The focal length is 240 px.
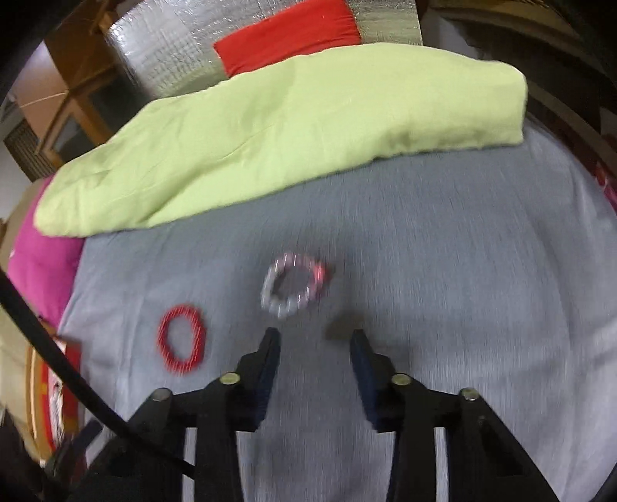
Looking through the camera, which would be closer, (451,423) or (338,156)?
(451,423)

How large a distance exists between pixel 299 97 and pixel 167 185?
185 millimetres

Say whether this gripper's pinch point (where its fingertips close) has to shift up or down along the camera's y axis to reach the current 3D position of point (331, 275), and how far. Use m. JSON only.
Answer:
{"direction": "up", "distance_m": 0.034}

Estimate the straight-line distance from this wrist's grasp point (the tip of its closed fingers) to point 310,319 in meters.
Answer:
0.02

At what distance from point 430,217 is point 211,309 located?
19.0 centimetres

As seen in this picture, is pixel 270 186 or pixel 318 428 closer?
pixel 318 428

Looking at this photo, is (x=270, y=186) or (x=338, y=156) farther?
(x=270, y=186)

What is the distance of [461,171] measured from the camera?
0.18m

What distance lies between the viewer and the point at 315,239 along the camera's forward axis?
0.604 feet

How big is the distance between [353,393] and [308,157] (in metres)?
0.20

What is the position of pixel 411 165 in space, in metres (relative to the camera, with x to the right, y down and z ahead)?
(0.096, -0.104, 0.200)

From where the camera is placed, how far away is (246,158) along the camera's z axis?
22.5cm

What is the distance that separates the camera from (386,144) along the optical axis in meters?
0.19

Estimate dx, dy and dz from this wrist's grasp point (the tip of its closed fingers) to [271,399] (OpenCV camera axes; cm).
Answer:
(-2.7, 4.4, 0.2)

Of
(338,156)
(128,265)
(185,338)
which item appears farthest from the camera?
(128,265)

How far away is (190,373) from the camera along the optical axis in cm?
15.6

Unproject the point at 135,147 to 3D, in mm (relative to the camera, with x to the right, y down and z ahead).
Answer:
(-259, -182, 239)

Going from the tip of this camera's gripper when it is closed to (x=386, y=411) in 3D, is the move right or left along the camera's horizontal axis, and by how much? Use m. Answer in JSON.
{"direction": "right", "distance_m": 0.025}

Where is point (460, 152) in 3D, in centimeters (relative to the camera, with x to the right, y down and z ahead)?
(15.9, -12.8, 19.4)

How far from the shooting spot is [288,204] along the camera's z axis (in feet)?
0.71

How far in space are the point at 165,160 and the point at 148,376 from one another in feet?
0.78

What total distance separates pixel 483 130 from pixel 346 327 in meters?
0.23

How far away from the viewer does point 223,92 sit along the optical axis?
218mm

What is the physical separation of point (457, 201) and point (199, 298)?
0.24 meters

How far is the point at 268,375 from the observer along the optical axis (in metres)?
0.09

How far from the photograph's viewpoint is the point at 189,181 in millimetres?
238

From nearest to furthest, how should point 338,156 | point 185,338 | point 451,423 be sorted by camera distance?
point 451,423 → point 185,338 → point 338,156
